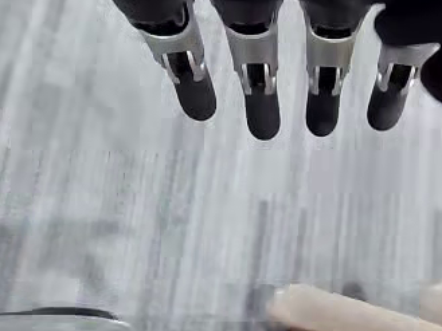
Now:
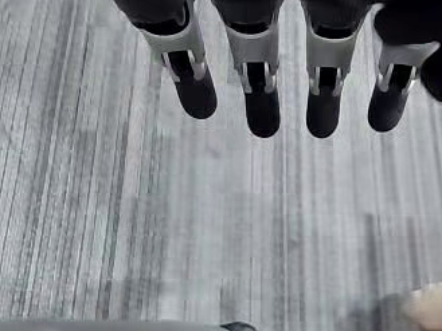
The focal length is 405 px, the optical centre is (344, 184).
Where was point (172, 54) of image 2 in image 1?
on the gripper
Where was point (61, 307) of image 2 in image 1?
out of view
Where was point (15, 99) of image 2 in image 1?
out of view
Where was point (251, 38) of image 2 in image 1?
on the gripper
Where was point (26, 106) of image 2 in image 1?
out of view
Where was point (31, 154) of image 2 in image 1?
out of view
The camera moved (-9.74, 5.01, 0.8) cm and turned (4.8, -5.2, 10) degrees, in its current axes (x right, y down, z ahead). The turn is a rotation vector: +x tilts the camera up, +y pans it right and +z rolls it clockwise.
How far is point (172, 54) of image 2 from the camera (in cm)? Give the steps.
In image 1: it moves with the camera, so can't triangulate
Depth ≈ 13.7 cm
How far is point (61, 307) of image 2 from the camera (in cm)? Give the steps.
In image 1: out of view, so can't triangulate
Depth ≈ 47.8 cm
